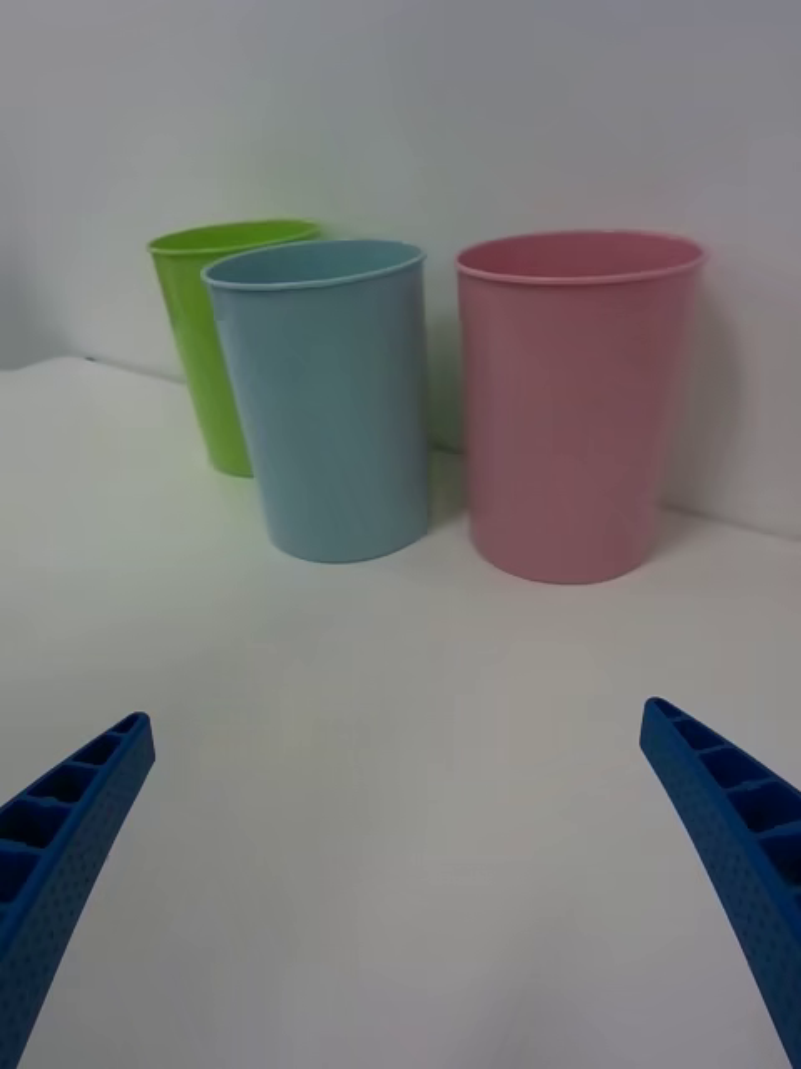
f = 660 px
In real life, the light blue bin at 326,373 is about 26.4 cm long.
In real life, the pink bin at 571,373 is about 26.1 cm long.
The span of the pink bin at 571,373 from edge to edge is 13.8 cm.
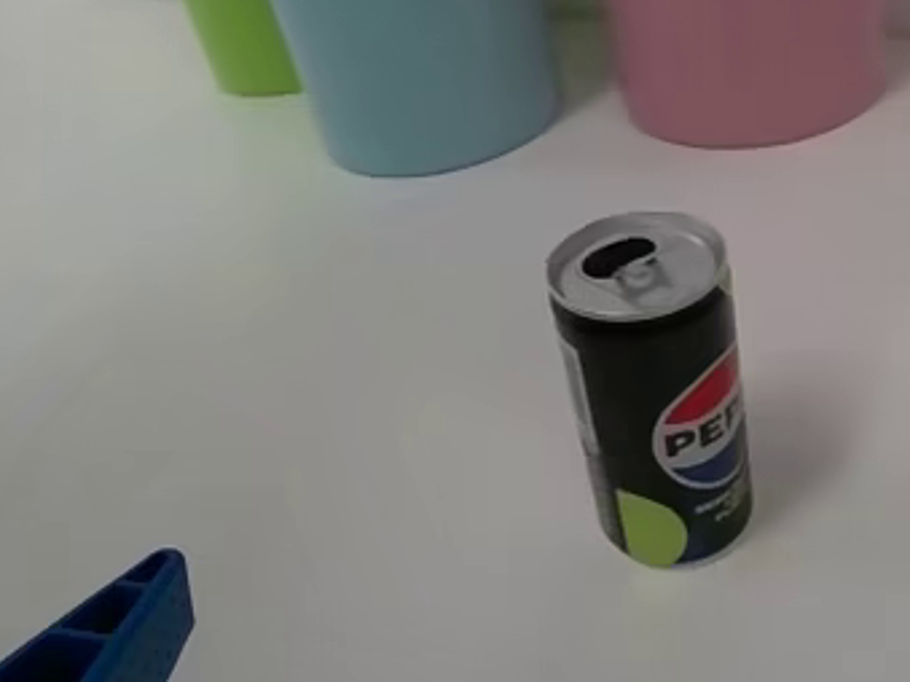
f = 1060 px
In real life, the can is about 11.1 cm long.
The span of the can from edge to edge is 4.8 cm.
